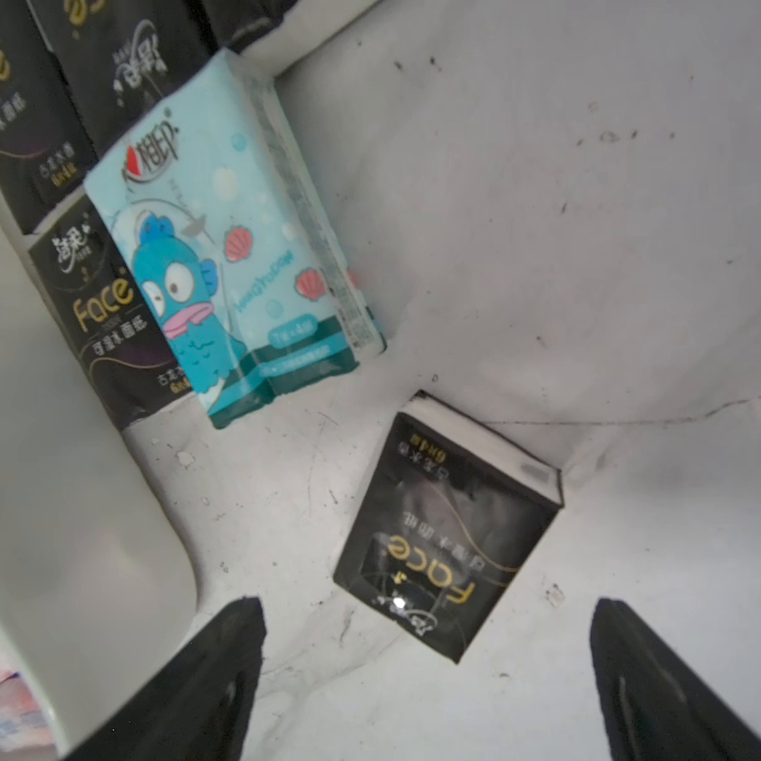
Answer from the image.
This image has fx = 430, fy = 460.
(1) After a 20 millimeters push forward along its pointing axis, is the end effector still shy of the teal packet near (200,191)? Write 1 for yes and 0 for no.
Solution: 1
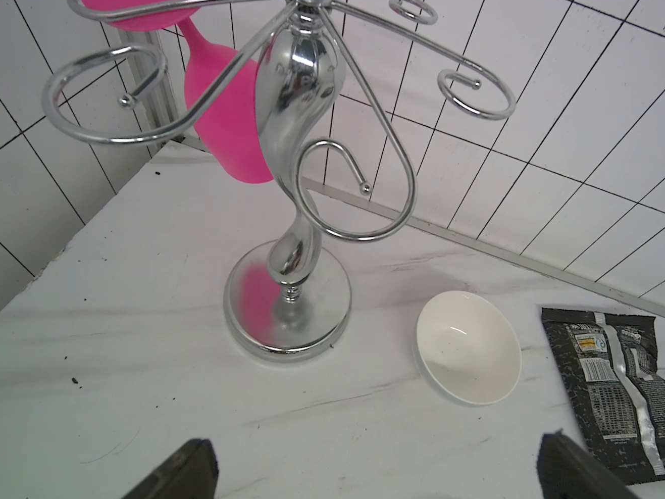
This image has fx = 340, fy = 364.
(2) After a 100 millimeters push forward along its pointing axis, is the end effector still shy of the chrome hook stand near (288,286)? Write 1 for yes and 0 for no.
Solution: 1
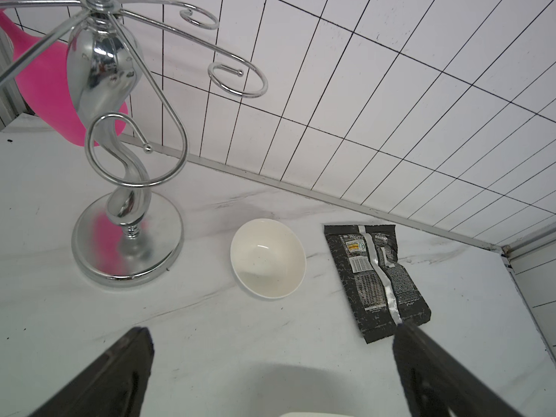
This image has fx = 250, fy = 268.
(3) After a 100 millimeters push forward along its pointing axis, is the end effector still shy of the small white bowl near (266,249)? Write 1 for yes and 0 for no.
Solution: 1
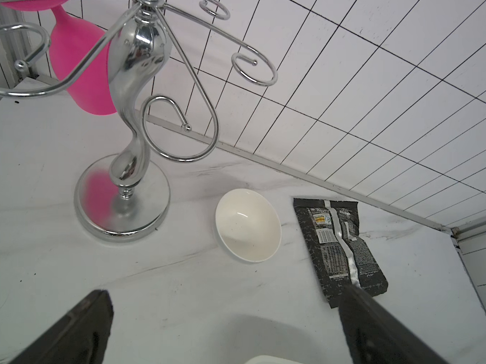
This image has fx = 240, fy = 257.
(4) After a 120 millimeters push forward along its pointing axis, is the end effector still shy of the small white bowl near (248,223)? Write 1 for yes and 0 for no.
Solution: 1
